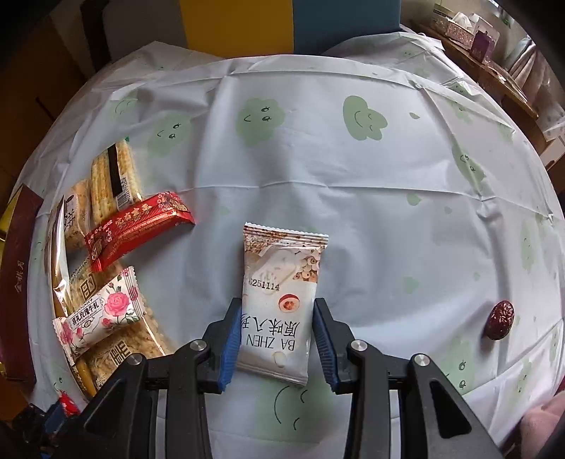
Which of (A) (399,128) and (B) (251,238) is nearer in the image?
(B) (251,238)

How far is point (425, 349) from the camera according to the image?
102 millimetres

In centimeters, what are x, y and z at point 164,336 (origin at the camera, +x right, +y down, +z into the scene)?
(-7.0, 5.6, 11.3)

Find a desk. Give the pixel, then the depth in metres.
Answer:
[353, 197], 0.138 metres

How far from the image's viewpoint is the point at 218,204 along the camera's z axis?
0.141m

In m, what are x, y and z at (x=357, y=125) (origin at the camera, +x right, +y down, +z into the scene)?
(0.070, -0.106, 0.160)

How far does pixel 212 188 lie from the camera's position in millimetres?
145

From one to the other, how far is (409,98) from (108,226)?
315 mm

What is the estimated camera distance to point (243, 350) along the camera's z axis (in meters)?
0.107

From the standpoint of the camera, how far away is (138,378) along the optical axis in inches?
2.17

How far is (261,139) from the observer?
158mm

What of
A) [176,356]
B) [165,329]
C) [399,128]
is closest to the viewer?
[176,356]

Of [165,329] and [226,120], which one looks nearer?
[165,329]

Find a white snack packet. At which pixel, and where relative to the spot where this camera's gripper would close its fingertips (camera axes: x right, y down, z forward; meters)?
[279,303], offset (0.000, -0.006, -0.018)

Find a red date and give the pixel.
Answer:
(499, 319)

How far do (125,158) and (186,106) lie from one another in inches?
3.39

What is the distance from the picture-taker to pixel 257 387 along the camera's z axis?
4.06 inches

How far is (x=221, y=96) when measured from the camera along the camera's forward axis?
0.178 metres

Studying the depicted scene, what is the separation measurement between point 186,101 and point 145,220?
0.511 ft

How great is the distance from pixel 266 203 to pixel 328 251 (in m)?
0.050
